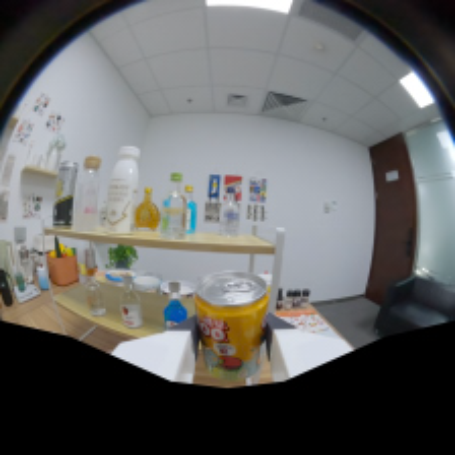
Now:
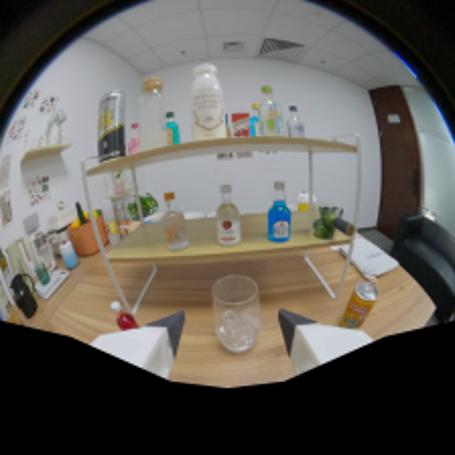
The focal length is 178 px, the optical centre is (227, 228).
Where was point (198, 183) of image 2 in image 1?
hidden
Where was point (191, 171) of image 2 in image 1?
hidden
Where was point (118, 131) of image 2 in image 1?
[67, 201]
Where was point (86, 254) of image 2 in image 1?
[57, 283]
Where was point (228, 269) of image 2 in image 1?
hidden
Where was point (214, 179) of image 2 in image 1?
hidden
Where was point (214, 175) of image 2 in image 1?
hidden
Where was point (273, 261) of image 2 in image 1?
hidden
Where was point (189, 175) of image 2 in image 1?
hidden
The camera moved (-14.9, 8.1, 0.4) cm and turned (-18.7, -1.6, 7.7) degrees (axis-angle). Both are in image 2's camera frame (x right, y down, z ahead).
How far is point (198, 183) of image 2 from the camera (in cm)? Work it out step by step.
Match in image 1: hidden, so can't triangulate
Depth by eye ~ 202.2 cm
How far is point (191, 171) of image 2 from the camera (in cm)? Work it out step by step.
Match in image 1: hidden, so can't triangulate
Depth by eye ~ 197.0 cm
